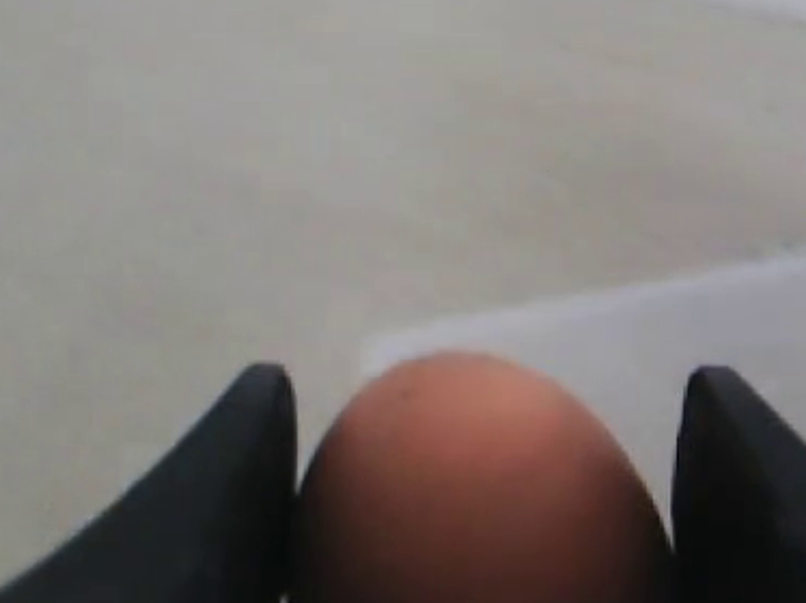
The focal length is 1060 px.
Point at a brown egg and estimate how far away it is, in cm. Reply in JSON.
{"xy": [485, 565], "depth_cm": 9.3}
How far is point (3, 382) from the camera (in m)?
0.422
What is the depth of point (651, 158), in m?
0.466
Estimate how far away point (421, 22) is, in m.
0.565
